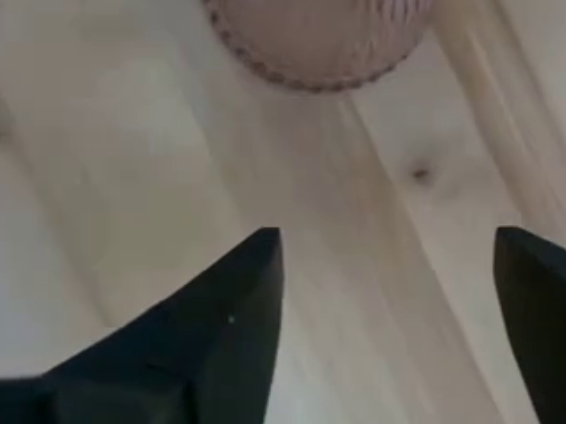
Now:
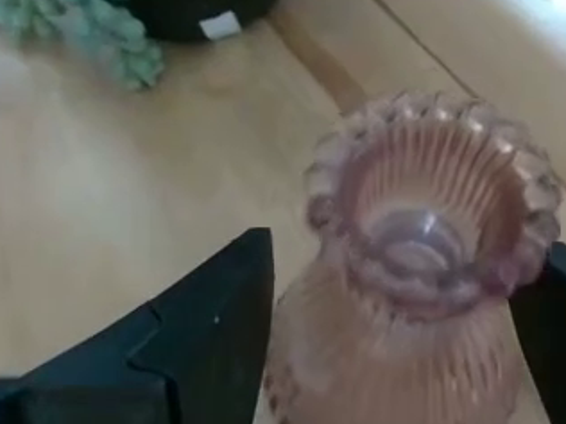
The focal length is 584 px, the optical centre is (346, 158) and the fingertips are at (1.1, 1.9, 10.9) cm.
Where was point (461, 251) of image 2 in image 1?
out of view
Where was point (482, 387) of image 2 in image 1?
[400, 21]
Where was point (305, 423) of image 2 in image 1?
[234, 20]
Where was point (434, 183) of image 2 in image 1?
out of view
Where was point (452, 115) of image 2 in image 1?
out of view
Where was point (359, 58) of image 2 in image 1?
out of view
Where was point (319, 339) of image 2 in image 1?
out of view
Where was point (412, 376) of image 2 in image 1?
[344, 2]
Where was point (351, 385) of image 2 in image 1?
out of view
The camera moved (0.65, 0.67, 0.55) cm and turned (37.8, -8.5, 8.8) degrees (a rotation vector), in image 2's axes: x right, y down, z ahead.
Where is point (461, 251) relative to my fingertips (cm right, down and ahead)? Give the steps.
Match in image 1: out of view, so can't triangulate
Depth ≈ 9.9 cm
Right of the camera = (x - centre x) * depth / focal length = (461 - 346) * 9.9 / 584 = 1.9 cm
Down from the camera = (y - centre y) * depth / focal length = (251 - 158) * 9.9 / 584 = 1.6 cm
Offset = (right, down, depth) - fingertips = (1.9, 1.6, 9.9) - (1.1, 1.9, 10.9) = (0.8, -0.3, -1.0) cm
Between the fingers? yes
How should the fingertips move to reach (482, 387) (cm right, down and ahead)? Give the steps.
Match in image 1: (400, 21)
Lens distortion: small
Corrected for the turn = (400, 21) rotated by (-37.8, 8.5, -8.8) degrees = (507, 411)
Parallax in x = 507 - 482 = 25 px
Pixels from centre = 507 - 346 = 161 px
Depth = (focal length * move right - pixels from centre * move ahead) / parallax = (584 * 0.65 - 161 * 0.55) / 25 = (379.6 - 88.55) / 25 = 291.05 / 25 = 11.6 cm
Right of the camera = (x - centre x) * depth / focal length = (482 - 346) * 11.6 / 584 = 2.7 cm
Down from the camera = (y - centre y) * depth / focal length = (387 - 158) * 11.6 / 584 = 4.5 cm
Offset = (right, down, depth) - fingertips = (2.7, 4.5, 11.6) - (1.1, 1.9, 10.9) = (1.6, 2.6, 0.7) cm
Between the fingers? no
